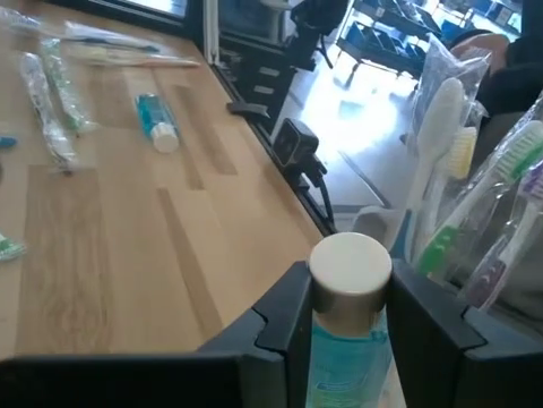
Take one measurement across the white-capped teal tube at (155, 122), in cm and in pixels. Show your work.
Physical size ~ 3.2 cm
Edge pixels: (143, 127), (173, 117)
Size in pixels = sqrt((173 - 143)**2 + (127 - 117)**2) = 32 px
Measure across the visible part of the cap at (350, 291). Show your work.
Physical size ~ 2.8 cm
Edge pixels: (350, 232), (350, 336)
Size in pixels = 336 - 232 = 104 px
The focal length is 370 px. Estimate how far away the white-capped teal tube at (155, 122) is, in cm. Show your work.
Distance = focal length * physical size / size in pixels = 370 * 3.2 / 32 = 37.0 cm
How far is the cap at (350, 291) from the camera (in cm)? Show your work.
Distance = focal length * physical size / size in pixels = 370 * 2.8 / 104 = 10.0 cm
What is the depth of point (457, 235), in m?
0.188
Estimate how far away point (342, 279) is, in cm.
9.3
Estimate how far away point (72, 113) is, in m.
0.346
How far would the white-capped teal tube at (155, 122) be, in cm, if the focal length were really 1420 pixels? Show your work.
Distance = focal length * physical size / size in pixels = 1420 * 3.2 / 32 = 142.0 cm
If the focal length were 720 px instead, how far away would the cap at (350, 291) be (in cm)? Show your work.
Distance = focal length * physical size / size in pixels = 720 * 2.8 / 104 = 19.4 cm
